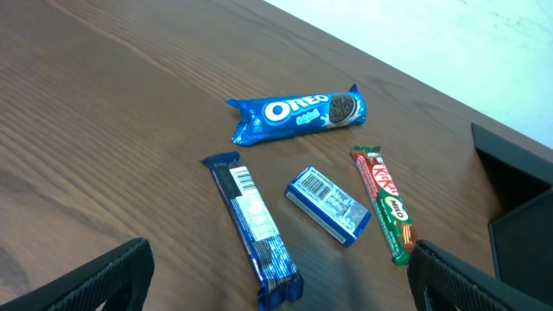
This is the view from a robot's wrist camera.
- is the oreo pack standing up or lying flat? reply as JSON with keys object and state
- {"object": "oreo pack", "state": "lying flat"}
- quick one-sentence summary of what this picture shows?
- A few packaged items, mostly snacks by the look of them, are spread out on a brown wood-grain surface in front of two black gripper fingers.
- Checking: how far is the dark blue bar at (252, 225) from my camera right now? No need to be exact. Tell me briefly.
- Estimated at 22 cm.
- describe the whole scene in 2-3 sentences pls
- A brown wood-grain tabletop holds a blue Oreo pack, a long dark blue wrapper, a small blue and white pack with a barcode, and a red and green KitKat. Two black gripper fingers come in from the bottom corners, and a black object sits at the right edge. A pale surface shows beyond the table at the top right.
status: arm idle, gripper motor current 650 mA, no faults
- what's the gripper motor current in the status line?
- The gripper motor current is 650 mA.
